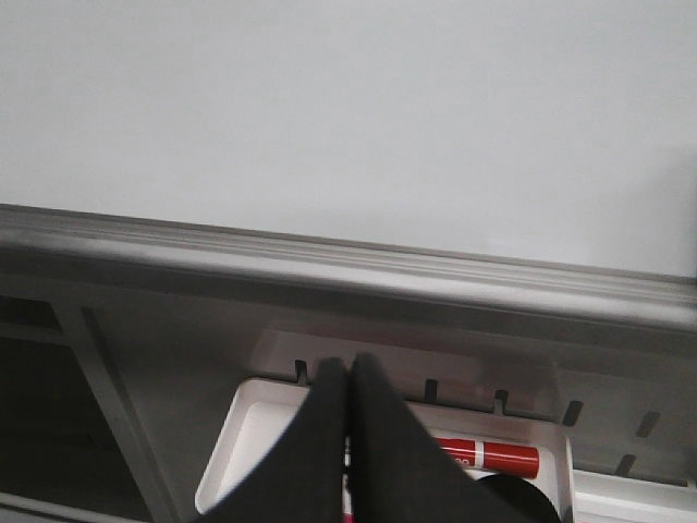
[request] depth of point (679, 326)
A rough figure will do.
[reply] 22 centimetres
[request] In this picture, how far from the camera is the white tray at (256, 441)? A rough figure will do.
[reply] 35 centimetres
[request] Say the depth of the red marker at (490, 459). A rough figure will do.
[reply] 32 centimetres
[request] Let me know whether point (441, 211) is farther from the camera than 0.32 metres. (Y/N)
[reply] N
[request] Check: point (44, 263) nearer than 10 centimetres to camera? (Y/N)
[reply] N
